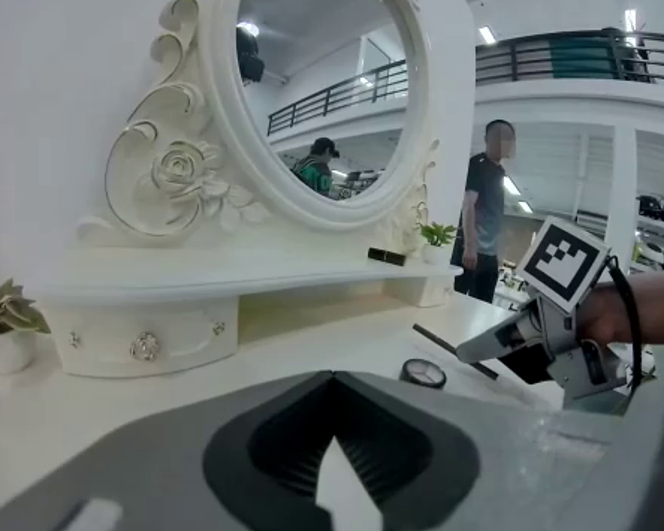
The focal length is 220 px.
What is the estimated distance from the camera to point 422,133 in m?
0.48

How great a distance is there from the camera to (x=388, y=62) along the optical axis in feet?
9.90

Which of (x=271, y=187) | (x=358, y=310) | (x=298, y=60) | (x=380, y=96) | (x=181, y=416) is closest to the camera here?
(x=181, y=416)

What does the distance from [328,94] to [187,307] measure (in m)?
4.97

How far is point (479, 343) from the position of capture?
20.8cm

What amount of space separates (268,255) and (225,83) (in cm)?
24.1

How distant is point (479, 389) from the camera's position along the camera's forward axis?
0.22 m

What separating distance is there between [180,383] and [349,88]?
4796mm

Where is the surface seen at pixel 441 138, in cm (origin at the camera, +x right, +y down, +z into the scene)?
(31.1, -35.6, 54.8)

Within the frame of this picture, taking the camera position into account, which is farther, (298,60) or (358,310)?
(298,60)

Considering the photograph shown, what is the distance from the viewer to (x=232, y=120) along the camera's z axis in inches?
9.27

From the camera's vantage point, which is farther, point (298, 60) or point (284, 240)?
point (298, 60)

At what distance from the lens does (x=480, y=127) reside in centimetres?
220.5

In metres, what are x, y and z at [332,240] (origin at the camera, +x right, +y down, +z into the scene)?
(0.001, -0.047, 0.410)

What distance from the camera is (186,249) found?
0.838ft

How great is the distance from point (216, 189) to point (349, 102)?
4428 mm

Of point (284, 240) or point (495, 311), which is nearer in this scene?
point (284, 240)

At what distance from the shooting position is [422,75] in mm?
448

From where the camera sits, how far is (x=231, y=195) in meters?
0.28

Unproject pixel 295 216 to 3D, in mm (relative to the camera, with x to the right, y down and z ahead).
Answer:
(-57, -76, 340)

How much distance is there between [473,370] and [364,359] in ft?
0.50

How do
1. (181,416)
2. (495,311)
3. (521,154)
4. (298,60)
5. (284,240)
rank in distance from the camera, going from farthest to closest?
(298,60) > (521,154) > (495,311) > (284,240) > (181,416)

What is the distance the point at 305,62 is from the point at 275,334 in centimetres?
557.4
